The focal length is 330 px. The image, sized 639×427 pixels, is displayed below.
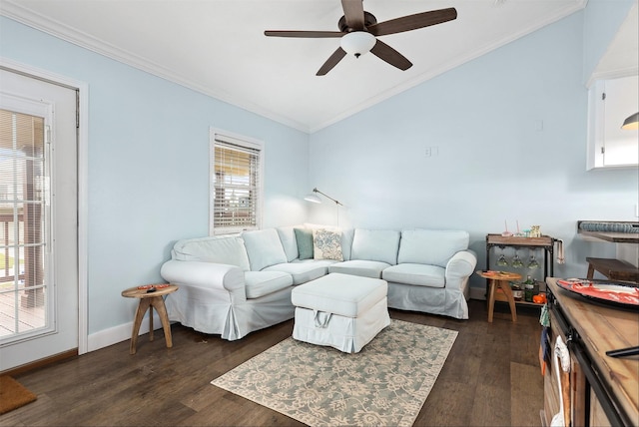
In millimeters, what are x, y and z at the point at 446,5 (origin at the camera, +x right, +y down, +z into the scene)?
(1177, -1925, 3064)

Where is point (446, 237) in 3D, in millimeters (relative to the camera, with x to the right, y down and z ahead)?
(1518, 292, 3953)

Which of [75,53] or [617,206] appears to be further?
[617,206]

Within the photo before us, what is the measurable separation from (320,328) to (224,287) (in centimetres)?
85

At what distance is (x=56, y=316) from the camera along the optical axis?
8.04 ft

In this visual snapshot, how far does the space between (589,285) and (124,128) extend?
3256mm

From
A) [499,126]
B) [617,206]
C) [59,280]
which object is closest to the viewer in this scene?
[59,280]

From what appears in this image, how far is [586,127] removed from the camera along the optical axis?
3.56 metres

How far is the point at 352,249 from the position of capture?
4.49 meters

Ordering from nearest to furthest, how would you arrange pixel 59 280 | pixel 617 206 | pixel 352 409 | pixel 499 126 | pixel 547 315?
1. pixel 547 315
2. pixel 352 409
3. pixel 59 280
4. pixel 617 206
5. pixel 499 126

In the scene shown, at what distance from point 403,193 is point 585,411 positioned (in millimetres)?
3844

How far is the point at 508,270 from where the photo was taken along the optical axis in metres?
4.01

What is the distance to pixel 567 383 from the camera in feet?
3.15

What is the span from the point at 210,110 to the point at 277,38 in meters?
1.12

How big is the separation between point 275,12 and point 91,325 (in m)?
2.94

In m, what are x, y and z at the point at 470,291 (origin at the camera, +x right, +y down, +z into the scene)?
(1.90, 0.98, 4.15)

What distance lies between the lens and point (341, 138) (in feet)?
16.7

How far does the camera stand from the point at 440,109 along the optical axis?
4.37 metres

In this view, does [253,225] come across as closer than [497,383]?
No

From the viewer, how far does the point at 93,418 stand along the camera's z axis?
1779 mm

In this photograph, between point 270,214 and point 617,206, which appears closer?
point 617,206

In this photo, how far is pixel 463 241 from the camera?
3.87m

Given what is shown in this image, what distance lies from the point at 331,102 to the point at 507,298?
323 cm
